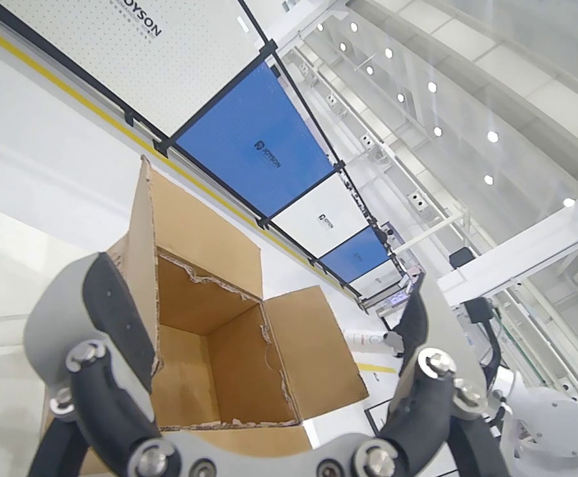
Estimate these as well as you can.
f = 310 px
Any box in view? yes
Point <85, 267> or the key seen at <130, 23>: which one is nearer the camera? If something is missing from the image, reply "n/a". n/a
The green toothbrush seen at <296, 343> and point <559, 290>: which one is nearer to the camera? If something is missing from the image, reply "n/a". n/a
